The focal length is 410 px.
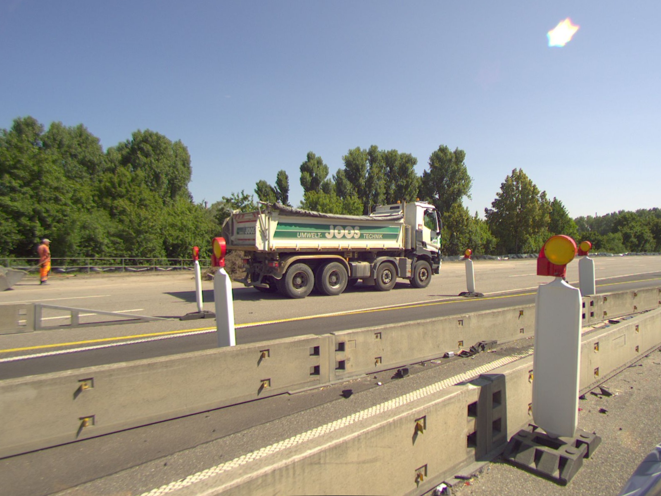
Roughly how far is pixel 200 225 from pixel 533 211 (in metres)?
43.5

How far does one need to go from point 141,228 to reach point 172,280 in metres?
12.2

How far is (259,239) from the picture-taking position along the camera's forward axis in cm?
1178

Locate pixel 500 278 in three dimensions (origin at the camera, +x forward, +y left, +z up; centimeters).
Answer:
(2043, -857, -148)

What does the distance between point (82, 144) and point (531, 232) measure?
64415 mm

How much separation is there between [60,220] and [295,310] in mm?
23824

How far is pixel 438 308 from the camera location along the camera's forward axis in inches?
405

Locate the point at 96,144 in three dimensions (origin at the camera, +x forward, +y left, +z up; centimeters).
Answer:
(5708, 3218, 1364)

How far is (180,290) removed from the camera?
14.5 meters

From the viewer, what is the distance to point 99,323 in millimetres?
8342

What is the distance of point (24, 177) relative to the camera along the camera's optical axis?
27.9m

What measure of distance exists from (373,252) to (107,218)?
25.5 m

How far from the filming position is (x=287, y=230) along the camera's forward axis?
12.3 meters

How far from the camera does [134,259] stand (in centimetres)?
2904

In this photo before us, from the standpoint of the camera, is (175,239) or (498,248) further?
(498,248)

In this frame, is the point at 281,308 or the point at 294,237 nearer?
the point at 281,308

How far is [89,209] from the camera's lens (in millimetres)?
32096

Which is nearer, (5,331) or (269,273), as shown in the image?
(5,331)

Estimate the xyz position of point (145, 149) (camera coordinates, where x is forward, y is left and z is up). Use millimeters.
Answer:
(54370, 24250, 12520)

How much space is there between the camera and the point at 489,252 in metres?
53.8

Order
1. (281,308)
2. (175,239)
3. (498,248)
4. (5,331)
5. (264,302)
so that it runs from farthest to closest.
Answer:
(498,248) > (175,239) > (264,302) > (281,308) > (5,331)

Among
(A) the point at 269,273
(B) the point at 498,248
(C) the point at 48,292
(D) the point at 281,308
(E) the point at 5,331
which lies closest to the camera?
(E) the point at 5,331

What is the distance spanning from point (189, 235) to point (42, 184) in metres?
9.88
